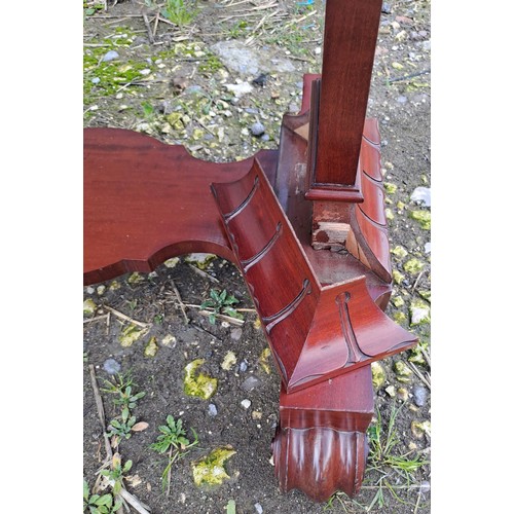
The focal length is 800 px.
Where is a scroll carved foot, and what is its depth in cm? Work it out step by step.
Pixel: (325, 436)
Endpoints: (302, 490), (351, 371)
Size in pixels = sqrt((351 - 302)^2 + (490 - 371)^2) = 129 px
Actual size: about 12.1 cm
Depth = focal length * actual size / size in pixels = 800 * 12.1 / 129 = 75.0 cm
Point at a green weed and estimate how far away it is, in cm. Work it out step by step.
Pixel: (173, 445)
Endpoints: (163, 491), (177, 419)
Size in pixels = sqrt((177 - 163)^2 + (491 - 419)^2) = 73 px
Actual size: about 7.6 cm
Depth = focal length * actual size / size in pixels = 800 * 7.6 / 73 = 83.3 cm
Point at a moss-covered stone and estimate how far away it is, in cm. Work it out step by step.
Pixel: (212, 467)
Endpoints: (195, 484), (231, 447)
Size in pixels = sqrt((231 - 195)^2 + (484 - 447)^2) = 52 px
Actual size: about 5.2 cm
Depth = focal length * actual size / size in pixels = 800 * 5.2 / 52 = 80.0 cm
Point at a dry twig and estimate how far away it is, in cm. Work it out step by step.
Pixel: (126, 318)
Endpoints: (104, 306), (147, 327)
Size in pixels = sqrt((147 - 104)^2 + (327 - 306)^2) = 48 px
Actual size: about 5.6 cm
Depth = focal length * actual size / size in pixels = 800 * 5.6 / 48 = 93.3 cm
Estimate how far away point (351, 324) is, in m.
0.729
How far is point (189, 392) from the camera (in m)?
0.864
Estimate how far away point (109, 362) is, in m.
0.891
